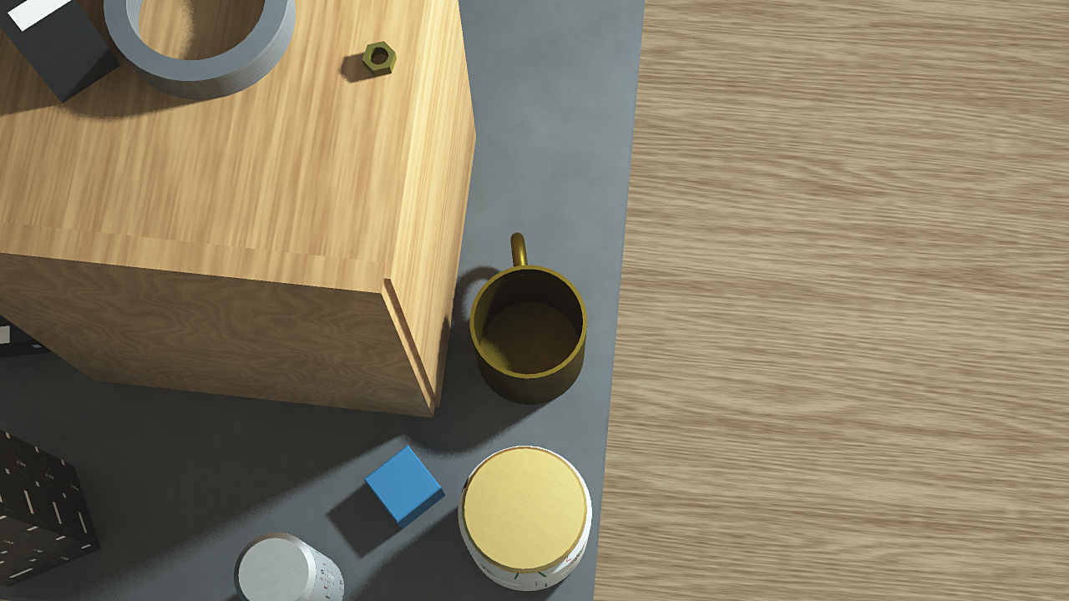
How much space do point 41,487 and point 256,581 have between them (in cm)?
17.3

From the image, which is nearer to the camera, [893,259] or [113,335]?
[113,335]

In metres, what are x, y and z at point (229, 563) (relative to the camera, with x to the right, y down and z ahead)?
(-0.225, 0.193, 1.025)

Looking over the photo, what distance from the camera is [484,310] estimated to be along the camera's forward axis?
3.367 feet

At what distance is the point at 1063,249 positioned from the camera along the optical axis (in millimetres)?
1886

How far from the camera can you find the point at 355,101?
76.4 cm

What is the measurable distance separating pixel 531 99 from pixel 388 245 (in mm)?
414

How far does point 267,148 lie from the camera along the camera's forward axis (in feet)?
2.482

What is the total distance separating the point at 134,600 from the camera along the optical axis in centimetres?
101.8

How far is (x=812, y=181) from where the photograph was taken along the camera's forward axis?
191.7 cm

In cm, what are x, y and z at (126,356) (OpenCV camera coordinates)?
(-28.3, 3.9, 96.5)

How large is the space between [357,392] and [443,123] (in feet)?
0.714

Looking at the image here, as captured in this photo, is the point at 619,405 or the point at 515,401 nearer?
the point at 515,401

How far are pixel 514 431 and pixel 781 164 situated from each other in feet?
3.243

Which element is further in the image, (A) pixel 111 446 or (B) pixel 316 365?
(A) pixel 111 446

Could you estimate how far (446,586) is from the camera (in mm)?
1018

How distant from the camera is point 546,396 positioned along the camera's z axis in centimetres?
103.3
